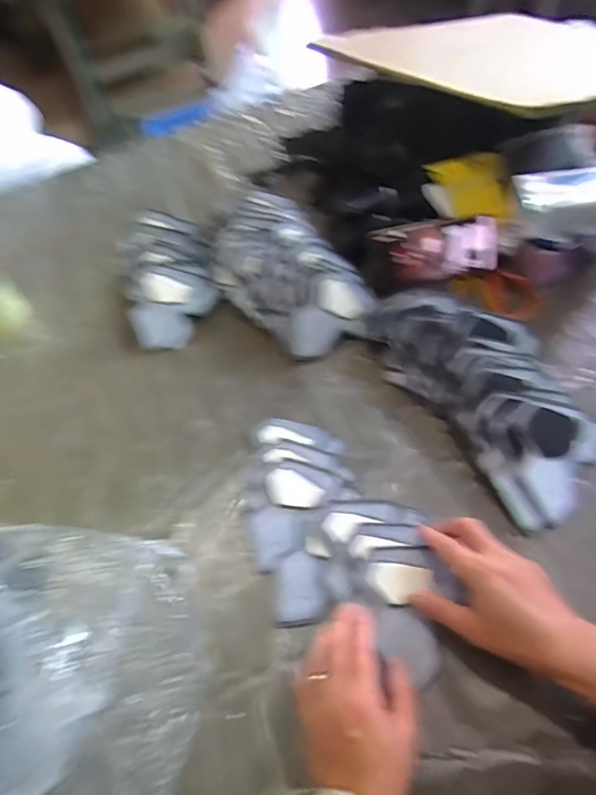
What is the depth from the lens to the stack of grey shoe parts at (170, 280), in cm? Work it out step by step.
Edge pixels: (170, 214), (170, 349)
Physical size parallel to the image plane ~ 19.9 cm
Size in pixels = 349 - 214 = 135 px
Focal length ~ 470 px
Distance = focal length * physical size / size in pixels = 470 * 19.9 / 135 = 69.3 cm
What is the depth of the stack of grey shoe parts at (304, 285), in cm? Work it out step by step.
Edge pixels: (240, 201), (362, 335)
Physical size parallel to the image plane ~ 26.4 cm
Size in pixels = sqrt((362 - 240)**2 + (335 - 201)**2) = 181 px
Distance = focal length * physical size / size in pixels = 470 * 26.4 / 181 = 68.6 cm
